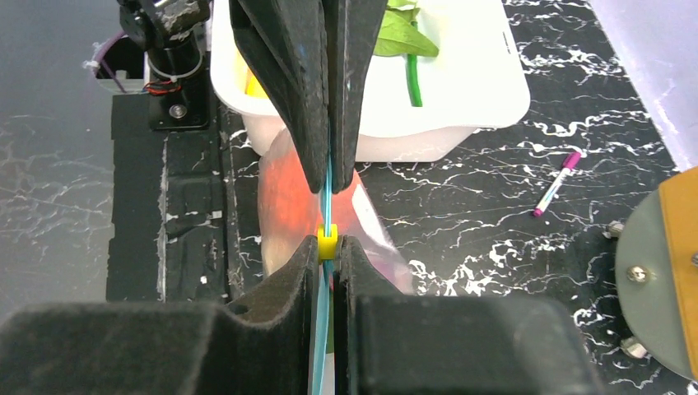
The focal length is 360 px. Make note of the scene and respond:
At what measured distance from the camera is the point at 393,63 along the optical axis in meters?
0.539

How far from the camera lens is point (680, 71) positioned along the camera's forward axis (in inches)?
23.01

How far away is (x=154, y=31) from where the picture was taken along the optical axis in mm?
359

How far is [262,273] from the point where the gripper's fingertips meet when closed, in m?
0.266

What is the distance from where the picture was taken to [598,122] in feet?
1.916

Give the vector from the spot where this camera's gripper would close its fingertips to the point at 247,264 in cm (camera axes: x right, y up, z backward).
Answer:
(-10.5, -5.3, -24.7)

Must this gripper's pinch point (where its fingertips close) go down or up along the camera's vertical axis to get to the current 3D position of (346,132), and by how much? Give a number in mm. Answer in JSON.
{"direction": "up", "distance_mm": 41}

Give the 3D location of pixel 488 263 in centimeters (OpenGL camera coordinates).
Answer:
(17.7, -8.0, -45.3)

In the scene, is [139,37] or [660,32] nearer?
[139,37]

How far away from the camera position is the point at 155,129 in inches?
17.06

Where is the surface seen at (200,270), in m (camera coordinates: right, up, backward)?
(-0.163, -0.075, -0.388)

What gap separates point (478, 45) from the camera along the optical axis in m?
0.407

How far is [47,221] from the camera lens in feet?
1.236

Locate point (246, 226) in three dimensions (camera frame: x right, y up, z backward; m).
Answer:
(-0.119, -0.030, -0.413)

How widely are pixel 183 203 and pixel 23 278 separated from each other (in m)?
0.164

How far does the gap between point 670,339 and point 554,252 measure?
5.68 inches

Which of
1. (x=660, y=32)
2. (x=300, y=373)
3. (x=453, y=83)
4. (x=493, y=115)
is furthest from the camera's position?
(x=660, y=32)

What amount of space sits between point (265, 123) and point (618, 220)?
1.693ft

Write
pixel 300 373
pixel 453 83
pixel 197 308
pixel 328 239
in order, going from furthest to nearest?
pixel 453 83, pixel 328 239, pixel 300 373, pixel 197 308

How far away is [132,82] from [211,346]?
52.4cm

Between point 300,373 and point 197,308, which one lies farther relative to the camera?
point 300,373

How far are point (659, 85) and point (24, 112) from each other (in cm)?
94.9

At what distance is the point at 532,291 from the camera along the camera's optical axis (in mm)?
451

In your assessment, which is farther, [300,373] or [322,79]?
[322,79]

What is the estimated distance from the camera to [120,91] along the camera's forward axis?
446 millimetres

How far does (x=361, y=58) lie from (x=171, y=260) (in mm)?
353

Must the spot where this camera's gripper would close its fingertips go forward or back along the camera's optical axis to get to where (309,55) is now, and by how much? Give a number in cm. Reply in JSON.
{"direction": "back", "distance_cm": 4.2}
